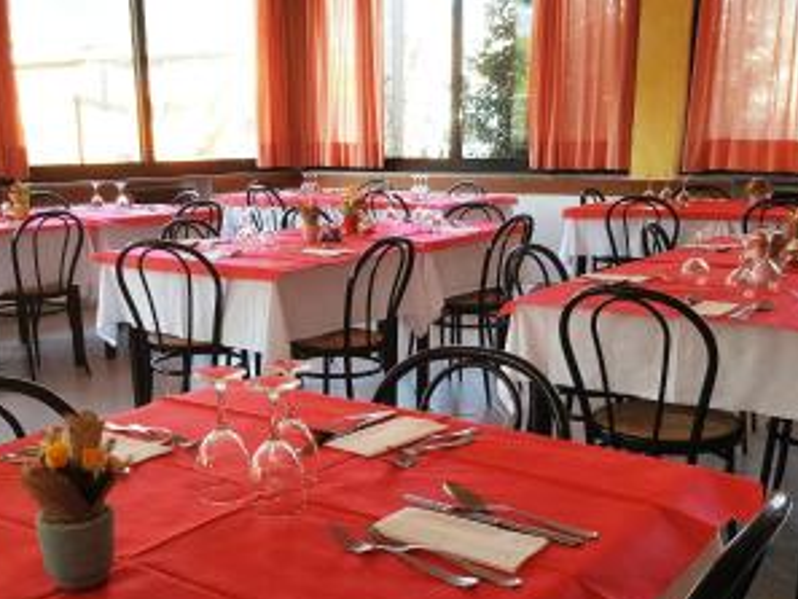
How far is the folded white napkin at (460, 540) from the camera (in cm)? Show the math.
Edge pixels: (381, 518), (534, 556)
Real span ≈ 21.9 cm
Span in pixels = √((534 − 381)² + (556 − 518)²) = 158 px
Focal length ≈ 980 px
Distance from the camera = focal length × real span ÷ span in pixels = 980 × 21.9 ÷ 158 = 135.8 cm
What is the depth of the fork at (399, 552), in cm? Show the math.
Edge pixels: (330, 532), (479, 581)
Real span ≈ 21.0 cm
Span in pixels = √((479 − 330)² + (581 − 532)²) = 157 px
Distance from the camera = focal length × real span ÷ span in pixels = 980 × 21.0 ÷ 157 = 131.1 cm
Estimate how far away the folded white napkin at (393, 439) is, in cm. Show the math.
Edge pixels: (325, 446), (446, 426)
Real span ≈ 22.5 cm
Span in pixels = √((446 − 325)² + (446 − 426)²) = 123 px
Distance from the camera = focal length × real span ÷ span in pixels = 980 × 22.5 ÷ 123 = 179.3 cm
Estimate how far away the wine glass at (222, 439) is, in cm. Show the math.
Edge pixels: (222, 366), (222, 503)
Real span ≈ 22.6 cm
Span in pixels = 503 − 366 = 137 px
Distance from the camera = focal length × real span ÷ span in pixels = 980 × 22.6 ÷ 137 = 161.7 cm
